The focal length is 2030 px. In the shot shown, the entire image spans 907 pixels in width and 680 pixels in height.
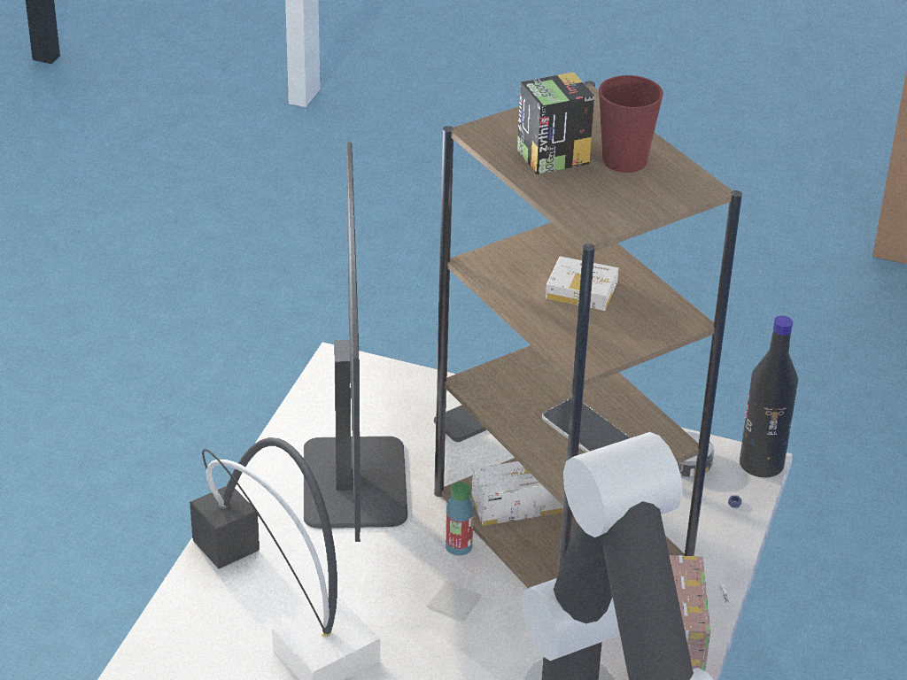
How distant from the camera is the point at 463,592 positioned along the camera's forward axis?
3164 millimetres

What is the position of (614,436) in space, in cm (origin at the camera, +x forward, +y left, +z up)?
(309.1, -24.5, -14.7)

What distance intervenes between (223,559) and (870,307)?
265.1cm

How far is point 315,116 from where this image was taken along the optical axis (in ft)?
19.87

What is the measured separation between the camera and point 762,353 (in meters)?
5.19

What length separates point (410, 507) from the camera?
3323mm

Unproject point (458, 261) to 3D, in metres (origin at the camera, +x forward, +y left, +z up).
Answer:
(3.059, -0.007, 0.118)

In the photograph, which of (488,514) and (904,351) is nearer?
(488,514)

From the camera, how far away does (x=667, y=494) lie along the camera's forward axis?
2.60m

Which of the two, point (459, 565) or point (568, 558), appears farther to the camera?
point (459, 565)

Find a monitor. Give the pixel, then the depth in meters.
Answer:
(374, 450), 3.419 meters

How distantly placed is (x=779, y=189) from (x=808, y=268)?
15.42 inches

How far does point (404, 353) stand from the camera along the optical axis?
16.909 feet

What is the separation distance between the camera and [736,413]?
499.7cm

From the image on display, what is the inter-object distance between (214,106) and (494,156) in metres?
3.34

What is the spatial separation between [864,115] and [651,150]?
11.192ft

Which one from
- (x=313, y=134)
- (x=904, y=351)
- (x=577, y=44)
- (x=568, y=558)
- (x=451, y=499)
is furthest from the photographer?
(x=577, y=44)

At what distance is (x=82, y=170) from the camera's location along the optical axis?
579.2cm
